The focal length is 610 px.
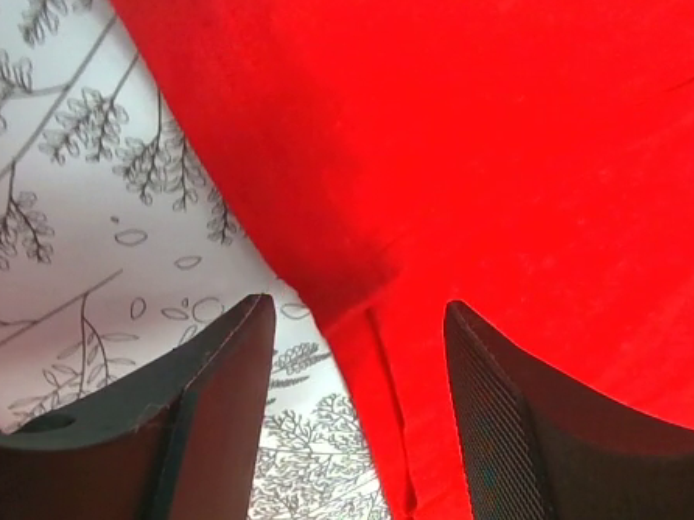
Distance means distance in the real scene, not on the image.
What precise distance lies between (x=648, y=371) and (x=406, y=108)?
15.7 centimetres

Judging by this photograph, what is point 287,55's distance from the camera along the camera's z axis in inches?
5.20

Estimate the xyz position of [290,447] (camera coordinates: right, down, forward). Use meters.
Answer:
(-0.018, 0.061, 0.201)

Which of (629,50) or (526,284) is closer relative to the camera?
(629,50)

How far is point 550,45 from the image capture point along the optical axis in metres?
0.149

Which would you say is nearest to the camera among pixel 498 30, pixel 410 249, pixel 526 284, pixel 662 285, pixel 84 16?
pixel 84 16

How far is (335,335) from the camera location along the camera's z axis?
180 millimetres

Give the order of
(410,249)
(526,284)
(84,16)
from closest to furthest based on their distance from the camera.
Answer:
(84,16) → (410,249) → (526,284)

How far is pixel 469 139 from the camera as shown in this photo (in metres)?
0.156

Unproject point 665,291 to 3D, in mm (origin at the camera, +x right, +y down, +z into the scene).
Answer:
(113, 11, 213)

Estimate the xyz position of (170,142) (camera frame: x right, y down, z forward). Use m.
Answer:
(-0.040, -0.026, 0.137)

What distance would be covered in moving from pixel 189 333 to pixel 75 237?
0.040 metres

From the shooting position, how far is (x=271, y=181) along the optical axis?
14.7cm

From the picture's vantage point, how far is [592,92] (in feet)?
0.524

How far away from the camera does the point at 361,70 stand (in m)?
0.139

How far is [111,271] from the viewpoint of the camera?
149 mm

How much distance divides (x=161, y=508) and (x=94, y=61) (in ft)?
0.301

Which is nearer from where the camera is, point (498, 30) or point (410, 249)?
point (498, 30)

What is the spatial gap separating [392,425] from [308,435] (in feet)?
0.095

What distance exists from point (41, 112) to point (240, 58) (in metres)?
0.043

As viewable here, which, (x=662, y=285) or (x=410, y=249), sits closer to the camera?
(x=410, y=249)

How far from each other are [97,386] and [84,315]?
2.4cm

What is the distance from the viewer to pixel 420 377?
0.199 metres
